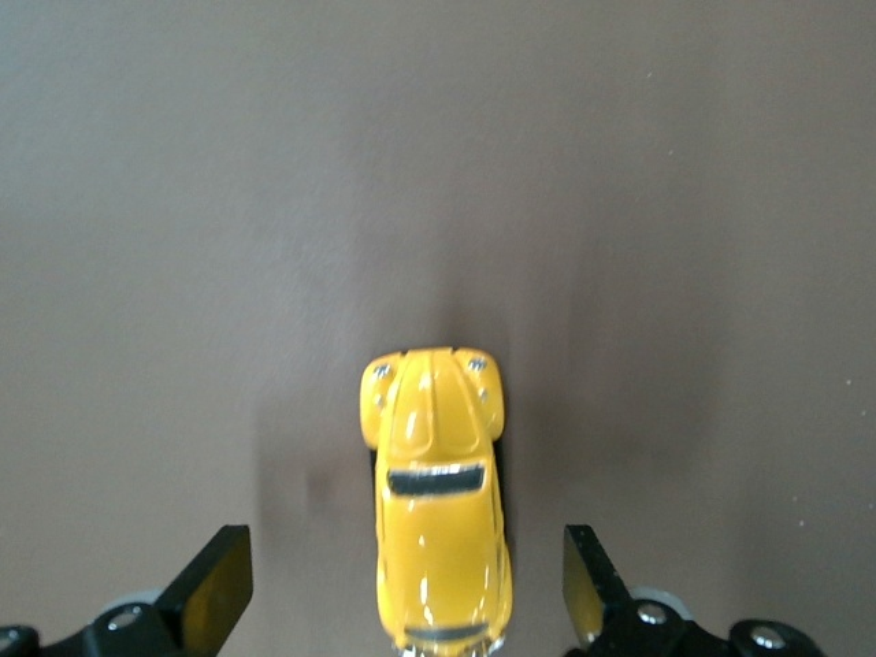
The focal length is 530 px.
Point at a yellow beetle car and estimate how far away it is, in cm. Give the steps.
Position in the image: (430, 403)
Edge pixels: (375, 506), (500, 500)
Size in pixels = √((500 − 375)² + (506 − 500)²) = 125 px
Real size ≈ 3.9 cm
Depth = focal length × real size ÷ size in pixels = 530 × 3.9 ÷ 125 = 16.5 cm
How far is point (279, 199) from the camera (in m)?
0.184
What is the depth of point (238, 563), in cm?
14.3
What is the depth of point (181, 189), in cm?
18.3
